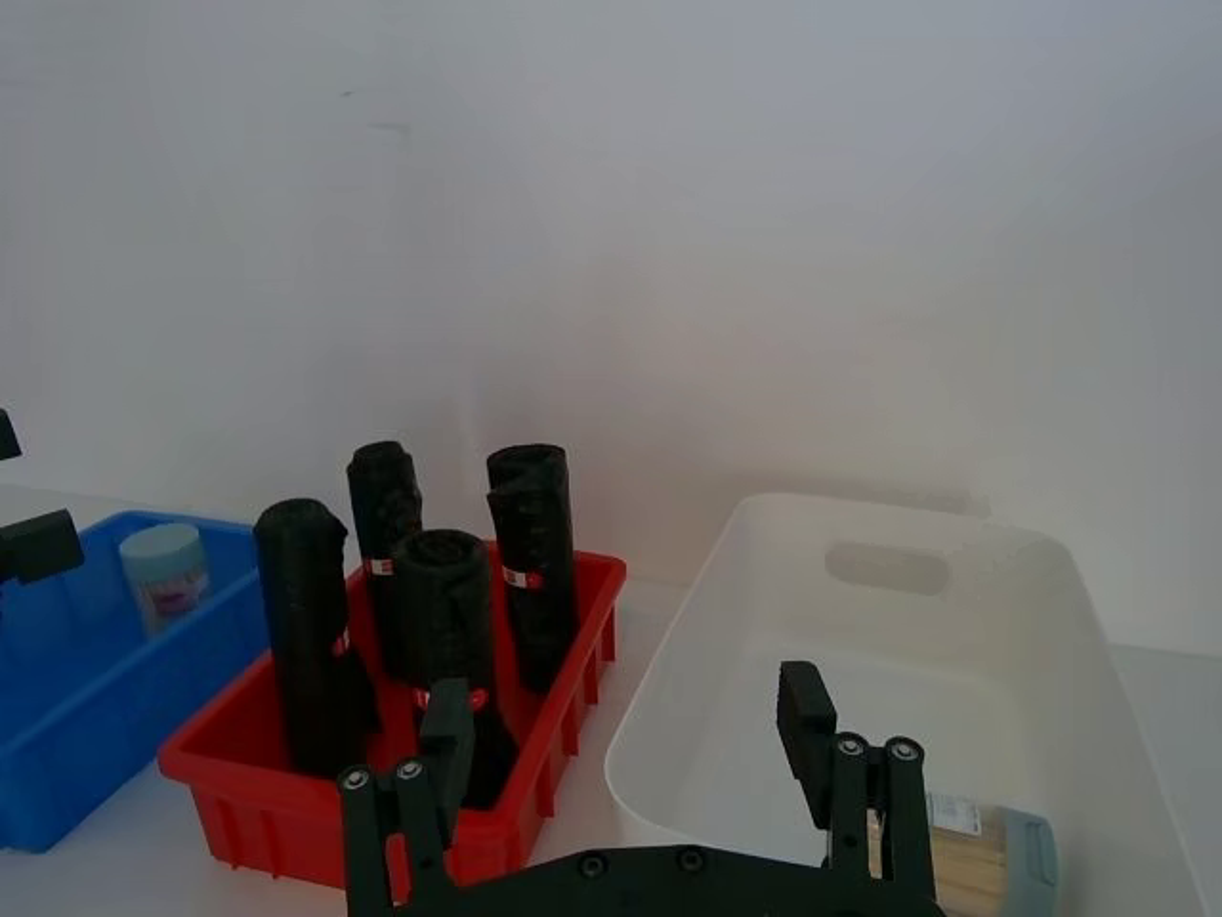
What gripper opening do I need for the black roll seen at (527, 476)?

4.2 centimeters

